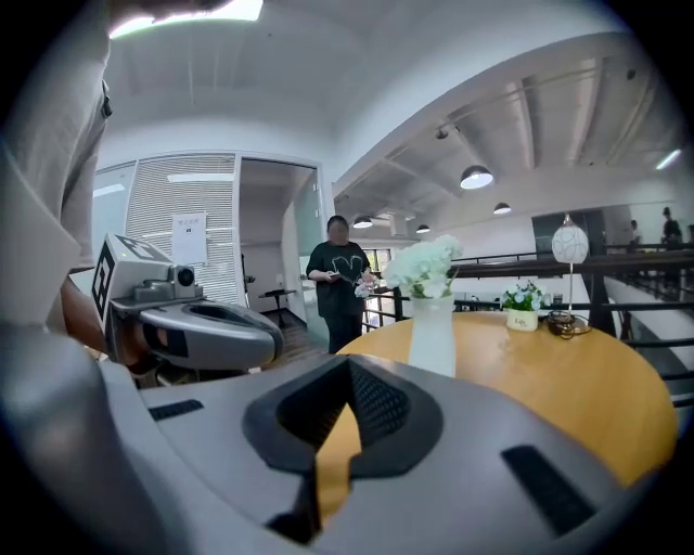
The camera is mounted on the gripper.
vase (x, y): x=431, y=336
the spot at pixel x=339, y=229 range from camera (centimetres): 127
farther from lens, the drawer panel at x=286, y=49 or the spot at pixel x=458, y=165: Drawer panel not found.
